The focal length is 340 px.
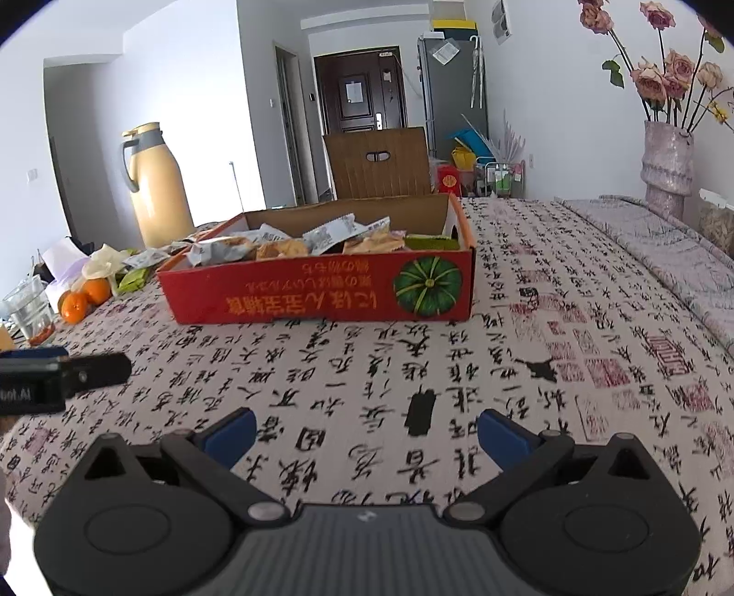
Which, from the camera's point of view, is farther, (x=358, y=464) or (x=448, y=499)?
(x=358, y=464)

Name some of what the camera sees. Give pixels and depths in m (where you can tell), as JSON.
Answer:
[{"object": "yellow thermos flask", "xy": [158, 188], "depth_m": 0.625}, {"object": "glass", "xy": [29, 310]}, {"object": "red cardboard box", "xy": [320, 298], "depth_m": 0.311}]

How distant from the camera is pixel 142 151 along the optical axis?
575 mm

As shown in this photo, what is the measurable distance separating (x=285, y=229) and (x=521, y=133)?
6.463 feet

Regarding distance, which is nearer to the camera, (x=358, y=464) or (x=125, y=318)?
(x=358, y=464)

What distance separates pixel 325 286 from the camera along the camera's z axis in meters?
0.302

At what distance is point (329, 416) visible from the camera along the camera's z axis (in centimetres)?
22.7

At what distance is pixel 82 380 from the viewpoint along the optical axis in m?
0.125

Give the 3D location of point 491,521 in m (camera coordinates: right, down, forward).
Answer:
(0.023, 0.036, 0.054)

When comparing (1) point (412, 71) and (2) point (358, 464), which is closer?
(2) point (358, 464)

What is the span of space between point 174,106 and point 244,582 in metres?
3.470

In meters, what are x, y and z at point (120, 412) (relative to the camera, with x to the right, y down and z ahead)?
(-0.224, 0.073, 0.243)

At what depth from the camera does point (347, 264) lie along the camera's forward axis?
28.5 cm

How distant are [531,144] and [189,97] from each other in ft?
9.082

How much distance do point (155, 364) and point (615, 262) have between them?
0.591m

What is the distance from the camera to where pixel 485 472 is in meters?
0.174

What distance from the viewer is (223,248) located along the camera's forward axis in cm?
31.0

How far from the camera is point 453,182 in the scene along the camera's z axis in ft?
6.141
